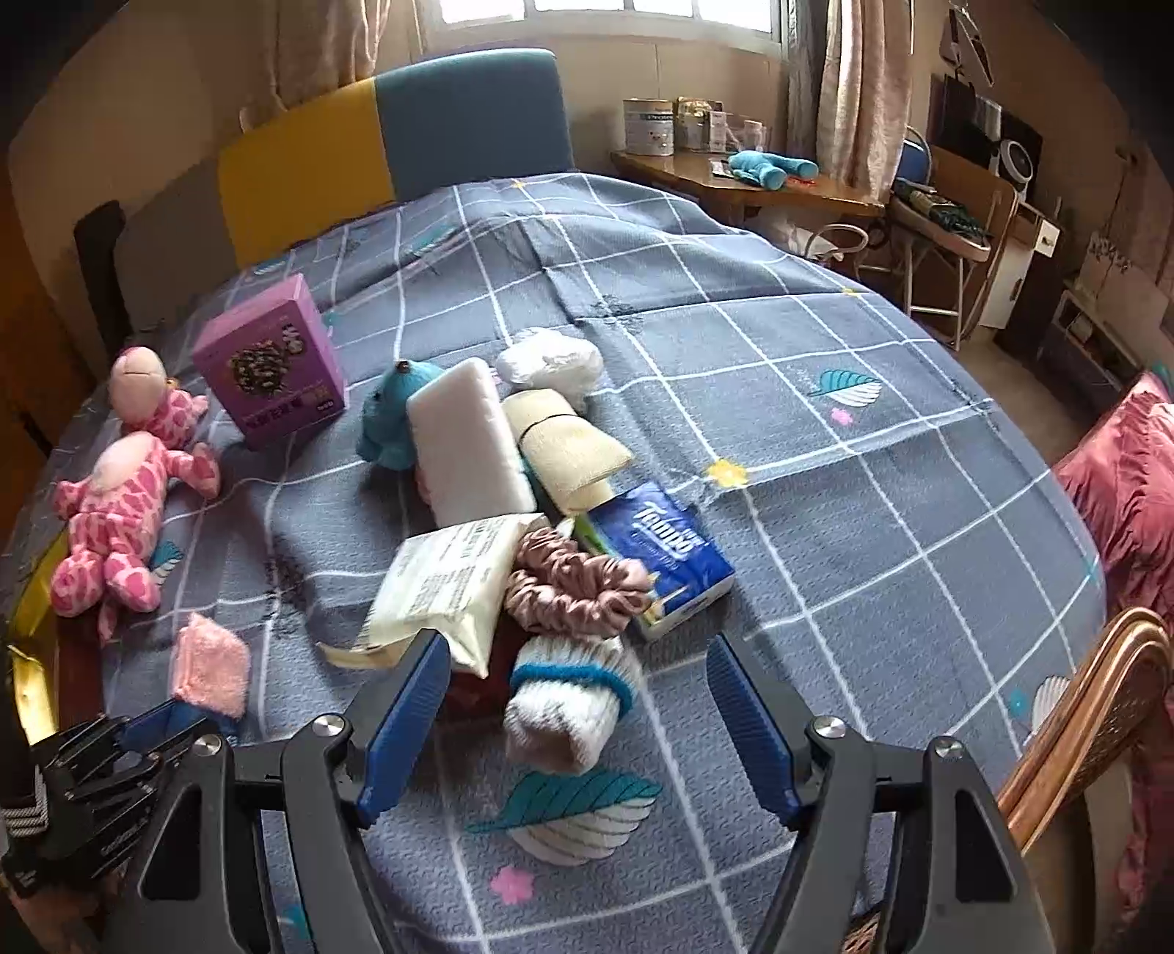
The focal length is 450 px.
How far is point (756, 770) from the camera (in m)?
0.07
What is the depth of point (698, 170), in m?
0.75
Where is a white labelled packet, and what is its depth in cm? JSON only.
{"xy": [446, 577], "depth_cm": 18.8}
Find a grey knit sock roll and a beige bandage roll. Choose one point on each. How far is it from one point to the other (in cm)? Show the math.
Grey knit sock roll: at (572, 687), depth ≈ 15.8 cm
Beige bandage roll: at (569, 452), depth ≈ 24.6 cm
Difference in the image plane ≈ 9.8 cm
Depth difference = 24.6 - 15.8 = 8.8 cm
Distance = sqrt(difference in the image plane^2 + depth difference^2) = sqrt(9.8^2 + 8.8^2) = 13.2 cm
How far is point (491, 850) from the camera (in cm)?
15.8
